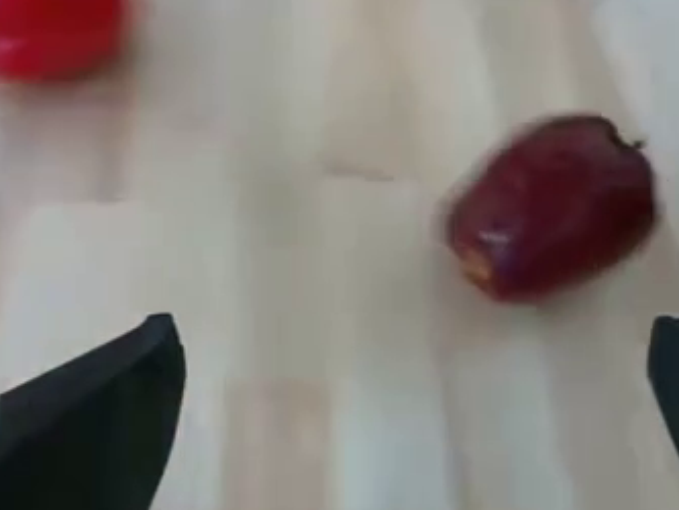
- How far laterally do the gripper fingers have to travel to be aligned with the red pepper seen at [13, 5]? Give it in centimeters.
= left by 15.0
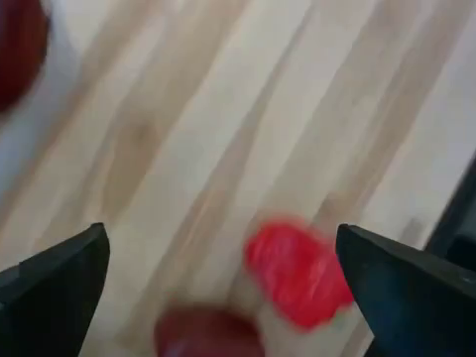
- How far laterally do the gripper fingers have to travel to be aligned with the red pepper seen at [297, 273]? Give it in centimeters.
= right by 5.5
